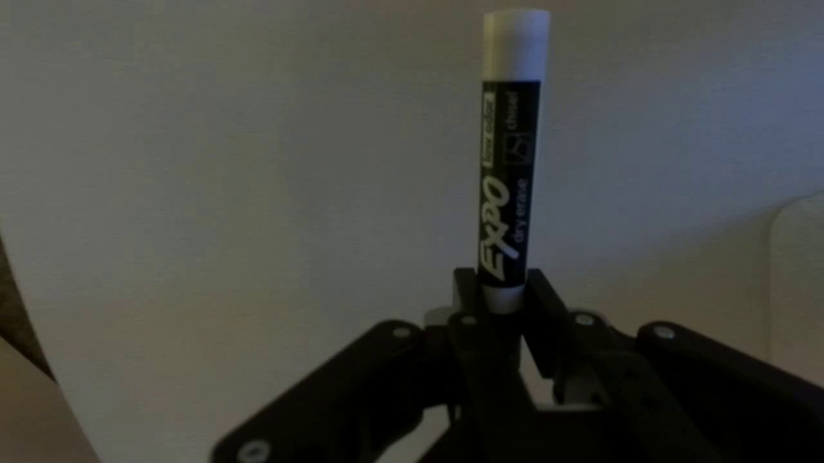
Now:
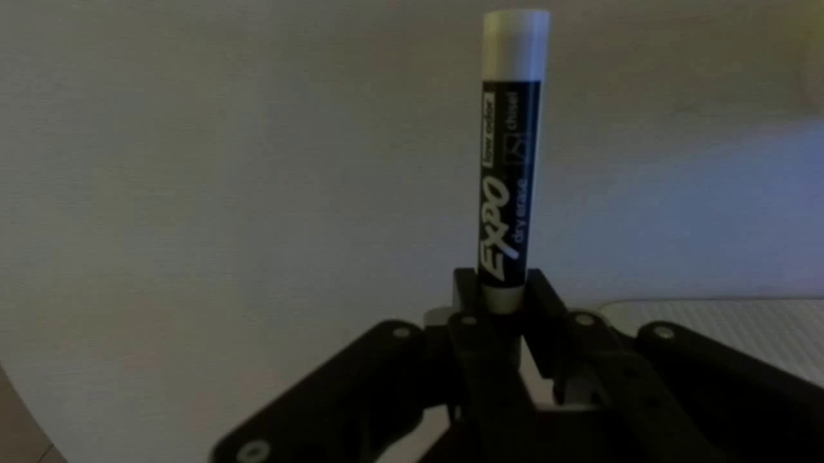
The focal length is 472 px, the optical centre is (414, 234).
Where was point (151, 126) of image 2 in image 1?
[204, 118]
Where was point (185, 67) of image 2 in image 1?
[226, 35]
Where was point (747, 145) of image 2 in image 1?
out of view
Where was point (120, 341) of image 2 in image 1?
[213, 396]
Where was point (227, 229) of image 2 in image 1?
[301, 225]
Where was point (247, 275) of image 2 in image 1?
[332, 279]
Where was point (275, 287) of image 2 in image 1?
[365, 286]
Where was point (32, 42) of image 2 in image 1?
[78, 56]
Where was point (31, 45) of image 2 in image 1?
[78, 60]
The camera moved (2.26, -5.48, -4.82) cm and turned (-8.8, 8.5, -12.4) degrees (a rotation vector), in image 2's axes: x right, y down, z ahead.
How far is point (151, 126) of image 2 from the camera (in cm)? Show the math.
Match in image 1: (204, 118)
Lens distortion: small
Without the rotation = (204, 118) rotated by (8.8, -8.5, 12.4) degrees = (141, -34)
Disparity in y = -34 - 126 = -160 px
Pixels from centre = -34 - 234 = -268 px
Depth = (focal length · move down - pixels from centre · move ahead) / disparity = (472 · (-5.48) - (-268) · (-4.82)) / (-160) = (-2586.56 - 1291.76) / (-160) = -3878.32 / (-160) = 24.2 cm
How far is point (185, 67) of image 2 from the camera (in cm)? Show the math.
Match in image 1: (226, 35)
Lens distortion: small
Without the rotation = (226, 35) rotated by (8.8, -8.5, 12.4) degrees = (182, -127)
Disparity in y = -127 - 67 = -194 px
Pixels from centre = -127 - 234 = -361 px
Depth = (focal length · move down - pixels from centre · move ahead) / disparity = (472 · (-5.48) - (-361) · (-4.82)) / (-194) = (-2586.56 - 1740.02) / (-194) = -4326.58 / (-194) = 22.3 cm
